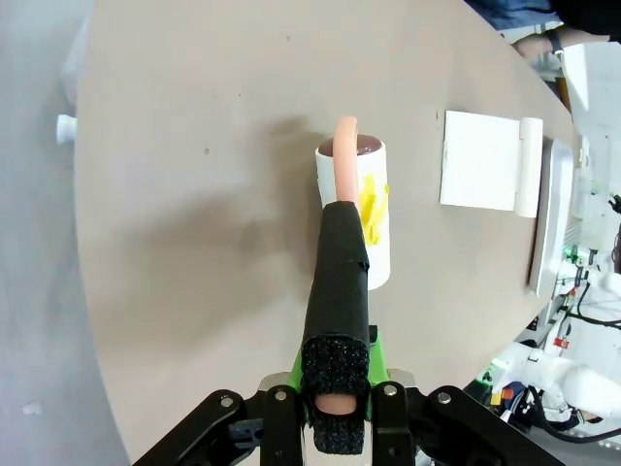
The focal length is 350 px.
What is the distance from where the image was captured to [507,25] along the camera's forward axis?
1.786 ft

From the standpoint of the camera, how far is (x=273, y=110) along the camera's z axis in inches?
8.61

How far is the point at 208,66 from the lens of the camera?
0.185 m

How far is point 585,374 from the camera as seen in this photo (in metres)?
0.711

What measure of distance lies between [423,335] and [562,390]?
0.736 metres

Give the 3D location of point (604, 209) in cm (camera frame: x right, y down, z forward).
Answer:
(247.5, -24.6, 222.7)

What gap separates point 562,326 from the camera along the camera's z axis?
1.923m

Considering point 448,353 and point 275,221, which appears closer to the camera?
point 275,221

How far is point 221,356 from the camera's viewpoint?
22.8 centimetres

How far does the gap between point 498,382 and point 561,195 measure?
23.30 inches

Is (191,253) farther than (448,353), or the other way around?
(448,353)

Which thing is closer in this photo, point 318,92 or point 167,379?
point 167,379

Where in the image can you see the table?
[194,194]

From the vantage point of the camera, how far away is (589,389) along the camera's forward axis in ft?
2.185

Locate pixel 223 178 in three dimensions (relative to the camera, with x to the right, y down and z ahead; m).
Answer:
(-0.053, -0.036, 0.206)

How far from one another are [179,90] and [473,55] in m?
0.377

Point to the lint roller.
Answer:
(361, 209)

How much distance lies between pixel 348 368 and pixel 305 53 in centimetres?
20.8

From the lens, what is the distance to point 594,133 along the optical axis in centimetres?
251.3
